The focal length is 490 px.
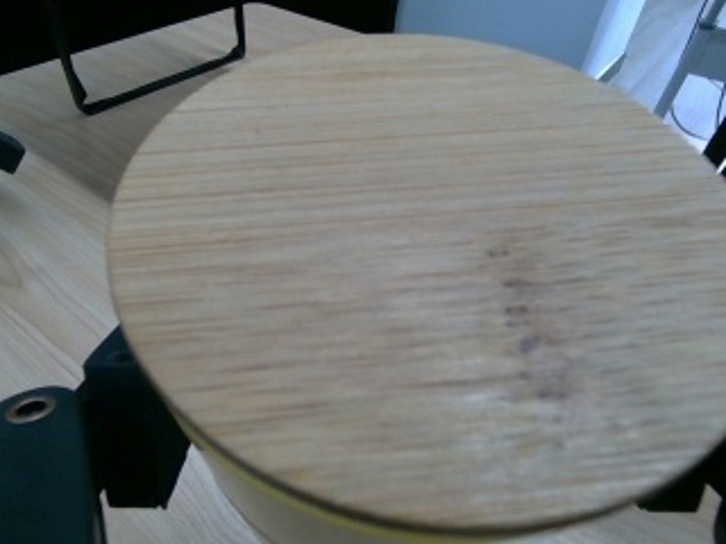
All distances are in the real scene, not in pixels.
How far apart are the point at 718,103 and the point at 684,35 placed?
0.84m

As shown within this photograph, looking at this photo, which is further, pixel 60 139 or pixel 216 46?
pixel 216 46

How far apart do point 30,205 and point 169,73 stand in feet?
0.77

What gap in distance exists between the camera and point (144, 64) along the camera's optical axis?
0.52 m

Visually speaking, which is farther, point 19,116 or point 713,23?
point 713,23

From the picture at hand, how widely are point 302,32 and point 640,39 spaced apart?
2609 millimetres

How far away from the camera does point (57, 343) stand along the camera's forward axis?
255 mm

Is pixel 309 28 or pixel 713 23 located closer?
pixel 309 28

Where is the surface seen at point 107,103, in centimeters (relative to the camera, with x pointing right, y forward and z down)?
(-23.5, 43.9, -15.6)

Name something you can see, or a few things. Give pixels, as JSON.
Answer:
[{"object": "lid", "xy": [441, 284]}]

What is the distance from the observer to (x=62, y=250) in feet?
1.00

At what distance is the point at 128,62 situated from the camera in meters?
0.52

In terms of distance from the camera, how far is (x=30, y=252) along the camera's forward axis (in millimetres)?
302

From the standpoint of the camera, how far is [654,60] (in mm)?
2374

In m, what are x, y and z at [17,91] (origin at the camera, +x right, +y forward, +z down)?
(-0.332, 0.453, -0.174)

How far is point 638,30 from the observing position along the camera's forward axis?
2.66 metres

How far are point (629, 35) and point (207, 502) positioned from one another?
8.100 feet

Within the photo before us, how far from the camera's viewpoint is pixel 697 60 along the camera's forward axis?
155.7 cm
